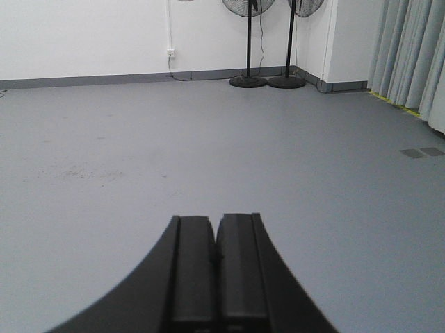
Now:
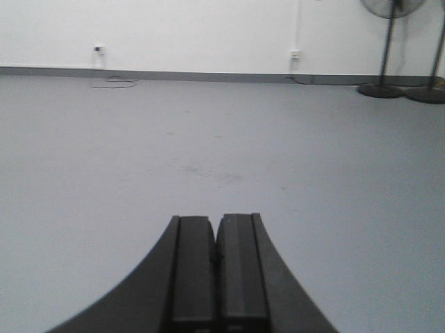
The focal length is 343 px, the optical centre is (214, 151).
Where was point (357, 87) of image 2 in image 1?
[229, 80]
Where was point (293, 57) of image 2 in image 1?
[170, 56]
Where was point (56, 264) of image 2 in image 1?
out of view
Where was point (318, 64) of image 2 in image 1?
[193, 61]
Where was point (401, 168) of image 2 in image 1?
[264, 145]
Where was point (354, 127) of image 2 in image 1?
[228, 115]
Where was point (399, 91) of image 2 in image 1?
[263, 81]
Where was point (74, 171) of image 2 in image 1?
out of view
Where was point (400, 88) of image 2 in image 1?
[264, 78]
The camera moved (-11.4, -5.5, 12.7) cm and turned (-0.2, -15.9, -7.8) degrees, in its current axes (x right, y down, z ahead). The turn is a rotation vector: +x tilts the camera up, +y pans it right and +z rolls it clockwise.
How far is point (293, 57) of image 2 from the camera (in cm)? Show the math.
Match in image 1: (170, 56)
Lens distortion: small
With the camera's turn undone = (170, 56) rotated by (0.2, 15.9, 7.8) degrees = (279, 55)
Disparity in x = 279 − 293 = -14 px
Pixels from centre = 279 − 214 = 65 px
Depth = (focal length × move right − pixels from centre × move ahead) / disparity = (343 × (-11.4) − 65 × 12.7) / (-14) = (-3910.2 − 825.5) / (-14) = -4735.7 / (-14) = 338.3 cm
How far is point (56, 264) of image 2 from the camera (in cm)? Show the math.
Match in image 1: out of view, so can't triangulate
Estimated depth ≈ 130.1 cm
